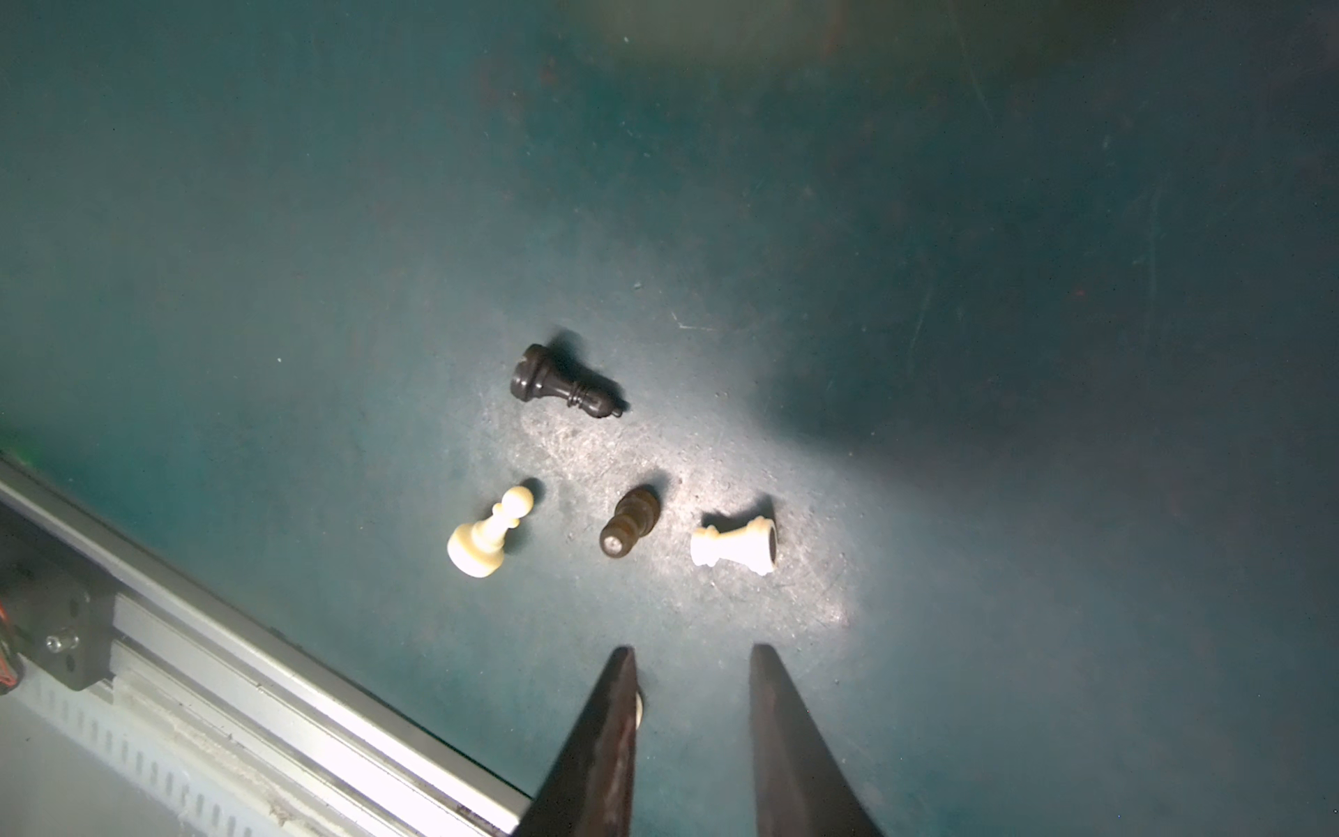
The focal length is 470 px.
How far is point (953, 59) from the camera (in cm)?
13.6
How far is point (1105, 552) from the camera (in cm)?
14.7
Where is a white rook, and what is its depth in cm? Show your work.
Location: (737, 545)
Edges: (690, 547), (775, 545)
Size in the image = sqrt((775 - 690)**2 + (547 - 545)**2) = 85 px
True size ~ 2.9 cm
Distance from the camera = focal length * true size / size in the image = 470 * 2.9 / 85 = 16.0 cm
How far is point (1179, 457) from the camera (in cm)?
13.8
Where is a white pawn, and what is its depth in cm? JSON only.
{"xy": [489, 538], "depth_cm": 18.0}
